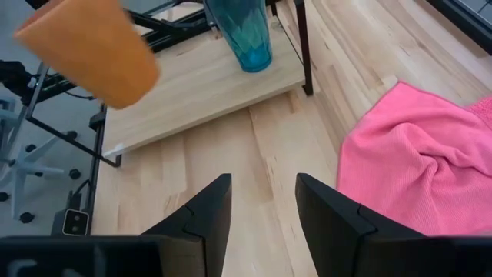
1. Looking at the image, is the mug at (88,49) situated on the gripper's left or right?
left
2. What's the vertical misalignment between the gripper heading and the mug at (88,49), seen in the wrist cam (millimeters)?
55 up
3. Please find the distance between the pink cloth at (419,169) and the gripper's fingertips. (Unit: millimeters) Number only.
282
4. How far in the gripper's pointing direction does the mug at (88,49) lie beyond the fingertips (millimeters)? Number only.
116
